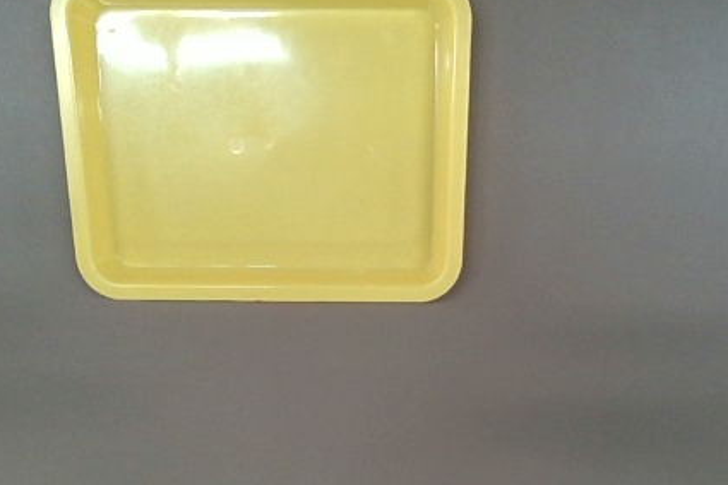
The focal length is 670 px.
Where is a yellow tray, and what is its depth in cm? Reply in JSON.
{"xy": [264, 124], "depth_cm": 56.3}
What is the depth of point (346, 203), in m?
0.58
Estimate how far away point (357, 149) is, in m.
0.57
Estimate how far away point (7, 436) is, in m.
0.64
